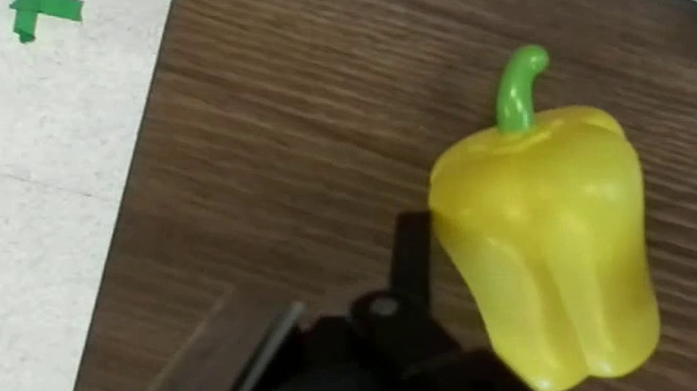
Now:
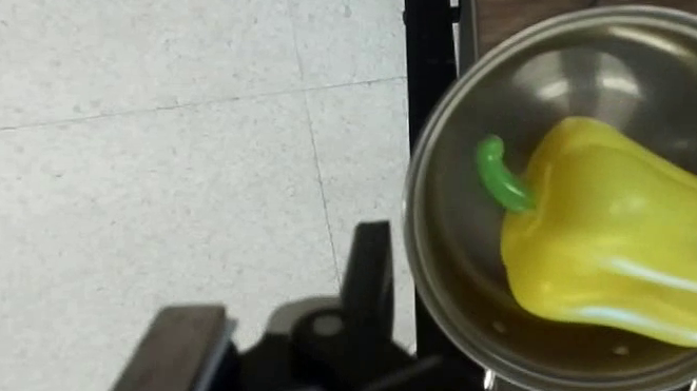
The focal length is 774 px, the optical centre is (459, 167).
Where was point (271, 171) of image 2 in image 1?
[95, 274]
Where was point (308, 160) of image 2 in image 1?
hidden
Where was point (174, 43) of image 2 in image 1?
[50, 122]
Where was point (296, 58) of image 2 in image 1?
hidden
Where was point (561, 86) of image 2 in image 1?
out of view
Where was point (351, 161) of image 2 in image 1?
hidden
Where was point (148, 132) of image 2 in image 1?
out of view
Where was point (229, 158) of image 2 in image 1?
[58, 247]
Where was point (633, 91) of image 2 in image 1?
out of view
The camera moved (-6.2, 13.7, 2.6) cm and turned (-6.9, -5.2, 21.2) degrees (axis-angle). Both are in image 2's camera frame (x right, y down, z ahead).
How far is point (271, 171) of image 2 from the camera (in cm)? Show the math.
Same point in image 1: (95, 274)
Lens distortion: small
Corrected for the turn = (95, 274) rotated by (6.9, 5.2, -21.2) degrees = (224, 285)
Parallax in y = 285 - 171 = 114 px
Pixels from centre = 285 - 167 = 118 px
Depth = (focal length · move down - pixels from centre · move ahead) / parallax = (774 · 13.7 - 118 · 2.6) / 114 = (10603.8 - 306.8) / 114 = 10297 / 114 = 90.3 cm
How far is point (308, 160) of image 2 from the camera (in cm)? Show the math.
Same point in image 1: hidden, so can't triangulate
Estimated depth ≈ 89.8 cm
